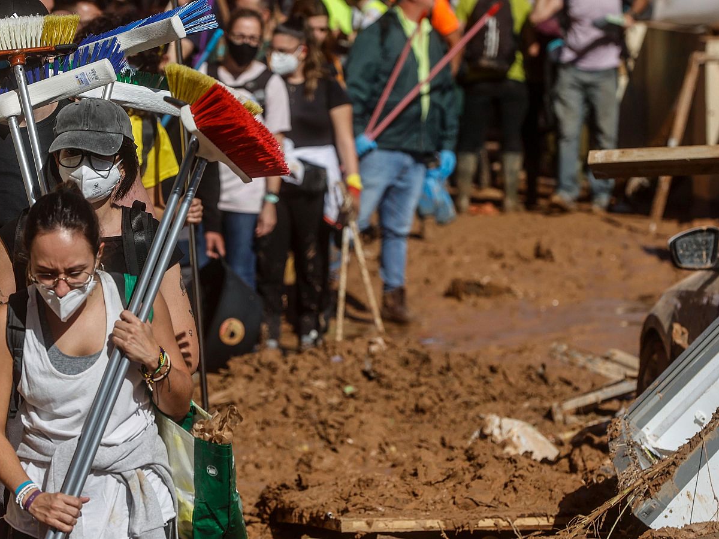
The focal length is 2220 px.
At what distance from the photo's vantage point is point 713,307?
32.9ft

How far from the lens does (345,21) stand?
71.2 ft

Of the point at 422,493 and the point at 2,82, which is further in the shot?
the point at 422,493

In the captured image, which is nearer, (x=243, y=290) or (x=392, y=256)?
(x=243, y=290)

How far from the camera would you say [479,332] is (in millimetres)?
18402

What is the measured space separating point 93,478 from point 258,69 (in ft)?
29.3

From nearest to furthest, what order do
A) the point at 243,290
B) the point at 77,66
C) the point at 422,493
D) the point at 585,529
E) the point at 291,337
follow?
the point at 77,66, the point at 585,529, the point at 422,493, the point at 243,290, the point at 291,337

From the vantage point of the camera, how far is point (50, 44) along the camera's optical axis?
6.57 meters

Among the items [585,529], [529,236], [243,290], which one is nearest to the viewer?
[585,529]

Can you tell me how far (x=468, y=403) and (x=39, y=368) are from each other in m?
8.36

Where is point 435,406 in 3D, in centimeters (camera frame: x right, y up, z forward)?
(47, -85, 1374)

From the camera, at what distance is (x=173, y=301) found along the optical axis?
21.4 ft

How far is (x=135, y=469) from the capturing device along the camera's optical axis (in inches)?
238

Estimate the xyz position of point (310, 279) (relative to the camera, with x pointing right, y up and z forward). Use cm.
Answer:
(-36, -7, 1642)

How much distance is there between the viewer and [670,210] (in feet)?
83.8

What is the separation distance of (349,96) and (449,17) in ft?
11.3

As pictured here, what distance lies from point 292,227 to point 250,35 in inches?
82.4

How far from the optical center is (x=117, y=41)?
6509 mm

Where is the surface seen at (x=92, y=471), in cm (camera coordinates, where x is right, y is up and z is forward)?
(-72, -54, 596)

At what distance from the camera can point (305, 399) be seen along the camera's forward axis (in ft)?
46.1

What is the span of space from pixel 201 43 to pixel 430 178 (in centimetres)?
710

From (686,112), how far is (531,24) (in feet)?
7.07

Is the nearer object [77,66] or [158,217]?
[77,66]
